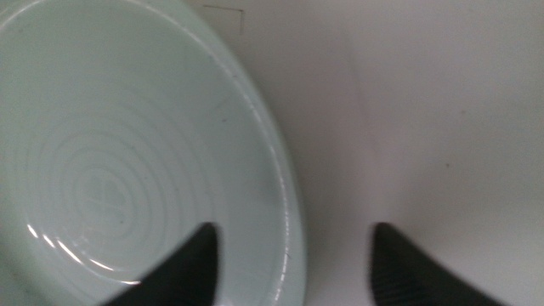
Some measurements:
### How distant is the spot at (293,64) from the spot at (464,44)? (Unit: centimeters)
The distance is about 5.4 centimeters.

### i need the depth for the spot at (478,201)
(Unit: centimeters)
Estimated at 12.5 centimeters.

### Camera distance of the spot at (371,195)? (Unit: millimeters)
That's 137 millimeters.

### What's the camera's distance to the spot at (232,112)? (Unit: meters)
0.142 meters from the camera.

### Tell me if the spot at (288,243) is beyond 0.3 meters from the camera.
No

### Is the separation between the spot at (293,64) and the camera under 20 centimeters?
Yes

